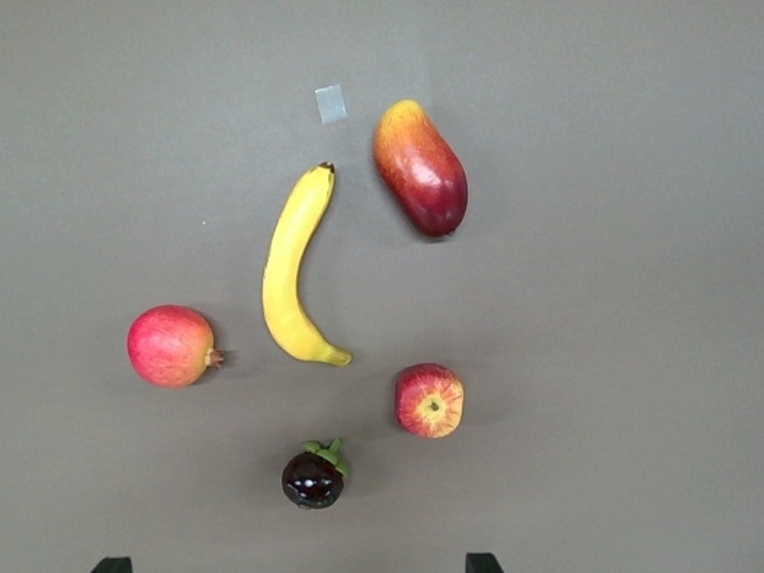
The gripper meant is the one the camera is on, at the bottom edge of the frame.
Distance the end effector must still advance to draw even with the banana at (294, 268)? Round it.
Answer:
About 0.36 m along the axis.
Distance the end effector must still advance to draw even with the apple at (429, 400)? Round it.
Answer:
About 0.35 m along the axis.
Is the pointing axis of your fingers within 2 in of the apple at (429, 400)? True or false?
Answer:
false
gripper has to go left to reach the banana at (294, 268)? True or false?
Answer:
true
